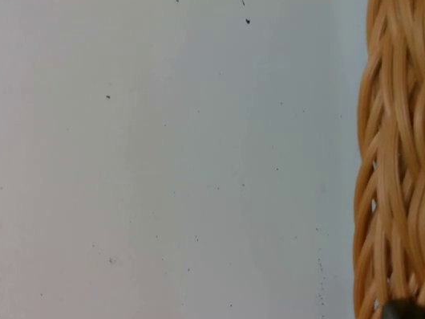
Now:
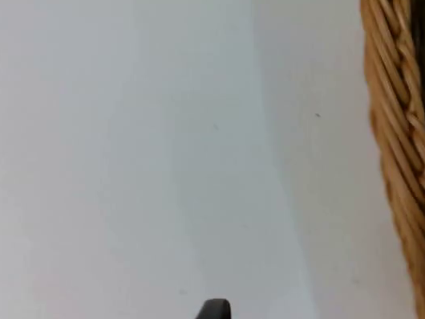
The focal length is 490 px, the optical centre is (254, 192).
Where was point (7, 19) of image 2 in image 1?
out of view
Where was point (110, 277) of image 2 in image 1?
out of view
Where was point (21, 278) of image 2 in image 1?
out of view
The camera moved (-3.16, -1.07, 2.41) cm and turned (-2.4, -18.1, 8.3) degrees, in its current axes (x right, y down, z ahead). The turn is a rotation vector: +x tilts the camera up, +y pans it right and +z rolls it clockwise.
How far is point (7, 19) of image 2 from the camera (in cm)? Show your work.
Same point in image 1: out of view, so can't triangulate
Depth ≈ 20.7 cm
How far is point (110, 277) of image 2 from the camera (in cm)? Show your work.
Same point in image 1: out of view, so can't triangulate
Depth ≈ 21.9 cm
